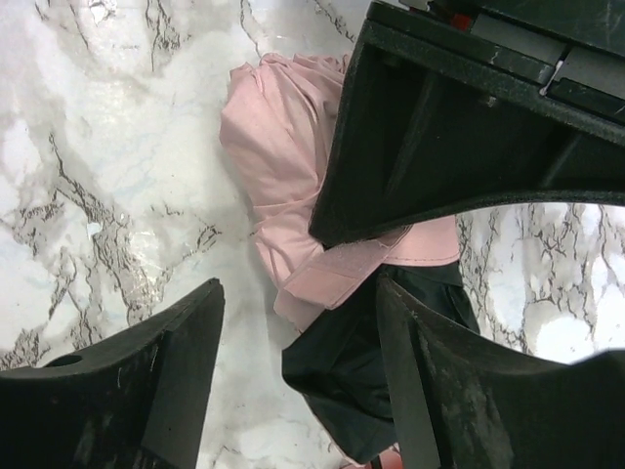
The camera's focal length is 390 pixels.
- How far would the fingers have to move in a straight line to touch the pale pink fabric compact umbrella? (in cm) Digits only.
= 6.5
